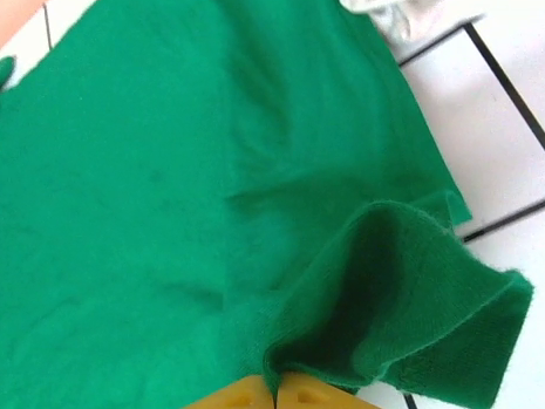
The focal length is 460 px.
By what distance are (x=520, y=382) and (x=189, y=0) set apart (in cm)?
30.9

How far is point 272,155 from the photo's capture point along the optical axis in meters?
0.266

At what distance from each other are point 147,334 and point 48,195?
170 mm

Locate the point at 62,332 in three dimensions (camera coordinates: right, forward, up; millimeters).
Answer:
(-153, 328, -93)

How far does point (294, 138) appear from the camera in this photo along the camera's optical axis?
0.854 feet

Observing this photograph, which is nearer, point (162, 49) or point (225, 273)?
point (225, 273)

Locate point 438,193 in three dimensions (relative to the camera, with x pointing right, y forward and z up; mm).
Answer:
(74, 207, 5)

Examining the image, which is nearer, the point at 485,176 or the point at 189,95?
the point at 485,176

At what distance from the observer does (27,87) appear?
17.44 inches

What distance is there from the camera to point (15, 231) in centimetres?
39.4

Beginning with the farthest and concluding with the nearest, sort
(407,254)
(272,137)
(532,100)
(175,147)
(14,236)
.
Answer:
1. (14,236)
2. (175,147)
3. (272,137)
4. (532,100)
5. (407,254)

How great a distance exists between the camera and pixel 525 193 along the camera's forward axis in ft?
0.664

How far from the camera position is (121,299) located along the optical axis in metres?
0.306

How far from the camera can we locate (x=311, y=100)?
0.259 m

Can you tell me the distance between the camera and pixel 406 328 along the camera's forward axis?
10.5 centimetres

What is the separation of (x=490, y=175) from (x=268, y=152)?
4.56 inches

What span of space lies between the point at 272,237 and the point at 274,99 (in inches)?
3.23

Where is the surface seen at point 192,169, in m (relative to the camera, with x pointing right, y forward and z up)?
(-0.052, 0.305, 0.023)

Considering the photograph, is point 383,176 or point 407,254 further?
point 383,176

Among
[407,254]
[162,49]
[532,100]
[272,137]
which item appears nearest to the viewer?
[407,254]

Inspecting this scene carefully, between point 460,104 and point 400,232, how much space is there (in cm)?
14.6

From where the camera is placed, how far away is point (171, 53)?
344 millimetres

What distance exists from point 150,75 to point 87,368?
216mm
